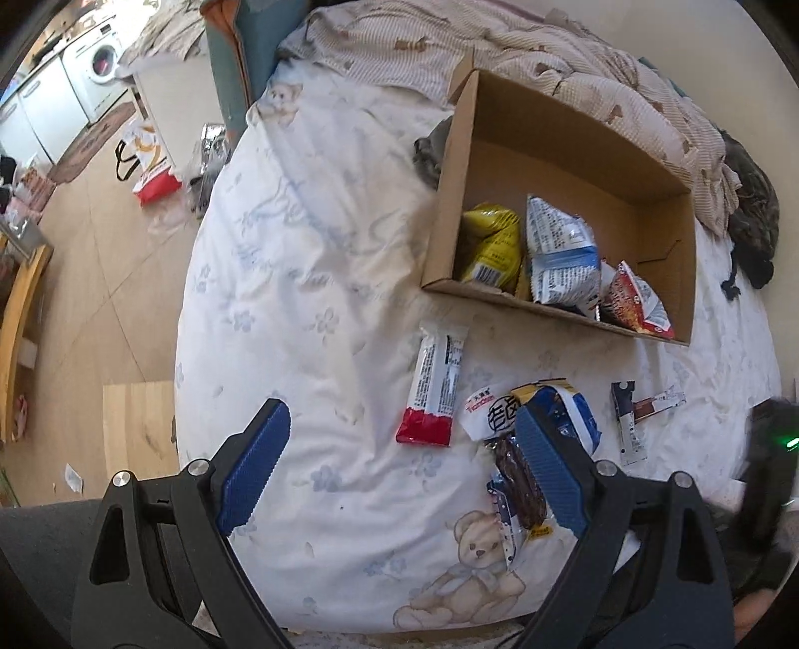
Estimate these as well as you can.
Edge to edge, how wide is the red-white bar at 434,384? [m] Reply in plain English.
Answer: The red-white bar at 434,384 is roughly 0.034 metres across.
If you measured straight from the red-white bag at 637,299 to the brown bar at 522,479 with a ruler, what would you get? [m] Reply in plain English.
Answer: The segment joining the red-white bag at 637,299 and the brown bar at 522,479 has a length of 0.192 metres.
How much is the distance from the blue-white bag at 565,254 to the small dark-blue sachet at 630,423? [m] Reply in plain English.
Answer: The distance from the blue-white bag at 565,254 to the small dark-blue sachet is 0.199 metres.
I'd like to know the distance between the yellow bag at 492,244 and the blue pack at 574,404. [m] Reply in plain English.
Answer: From the yellow bag at 492,244 to the blue pack it is 0.142 metres.
